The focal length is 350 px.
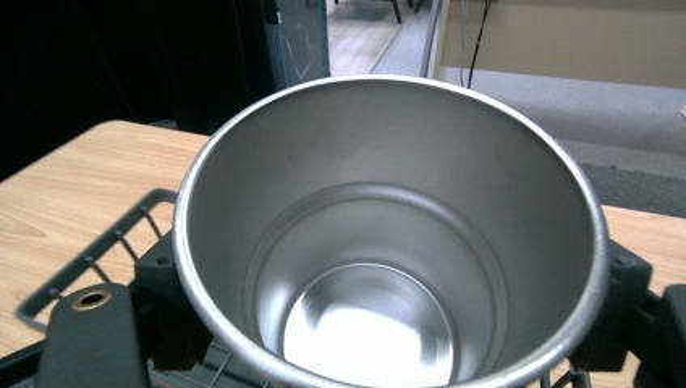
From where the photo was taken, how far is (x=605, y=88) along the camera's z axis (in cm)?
197.8

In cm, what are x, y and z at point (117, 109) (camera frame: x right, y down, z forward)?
(-77.5, -29.1, 120.2)

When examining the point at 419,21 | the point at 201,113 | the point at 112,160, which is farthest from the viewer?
the point at 419,21

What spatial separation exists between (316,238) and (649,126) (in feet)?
7.10

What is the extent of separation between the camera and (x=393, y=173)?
9.8 cm

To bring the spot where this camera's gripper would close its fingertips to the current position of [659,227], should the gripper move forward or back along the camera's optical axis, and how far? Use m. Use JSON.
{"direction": "forward", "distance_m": 0.197}

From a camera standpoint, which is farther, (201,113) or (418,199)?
(201,113)

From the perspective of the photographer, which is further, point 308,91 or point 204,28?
point 204,28

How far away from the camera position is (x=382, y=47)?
8.164 ft

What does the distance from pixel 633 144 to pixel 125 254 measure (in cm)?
197.0

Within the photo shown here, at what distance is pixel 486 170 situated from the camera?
0.08 m

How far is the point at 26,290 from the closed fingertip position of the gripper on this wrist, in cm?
32.7

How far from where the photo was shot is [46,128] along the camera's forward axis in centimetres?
101.7

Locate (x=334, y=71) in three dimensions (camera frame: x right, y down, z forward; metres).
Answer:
(-0.052, -0.763, 2.201)

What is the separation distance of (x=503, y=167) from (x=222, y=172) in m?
0.06

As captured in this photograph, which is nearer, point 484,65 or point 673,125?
point 484,65

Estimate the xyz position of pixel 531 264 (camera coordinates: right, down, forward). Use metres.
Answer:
(0.040, 0.015, 0.074)

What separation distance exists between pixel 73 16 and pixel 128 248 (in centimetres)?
117.3

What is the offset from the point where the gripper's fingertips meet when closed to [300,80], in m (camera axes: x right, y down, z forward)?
(-0.210, -0.549, 1.565)

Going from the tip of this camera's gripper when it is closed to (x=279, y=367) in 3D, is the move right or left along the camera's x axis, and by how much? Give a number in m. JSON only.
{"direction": "left", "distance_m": 0.017}

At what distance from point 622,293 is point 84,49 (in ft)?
4.51

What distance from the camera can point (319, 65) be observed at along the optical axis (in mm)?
1880

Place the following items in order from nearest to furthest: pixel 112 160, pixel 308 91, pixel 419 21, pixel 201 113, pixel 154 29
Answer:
pixel 308 91 < pixel 112 160 < pixel 154 29 < pixel 201 113 < pixel 419 21

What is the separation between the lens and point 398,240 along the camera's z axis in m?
0.11

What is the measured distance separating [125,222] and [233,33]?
120.7 centimetres

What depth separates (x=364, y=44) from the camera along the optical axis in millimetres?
2557

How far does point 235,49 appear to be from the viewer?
4.162 feet
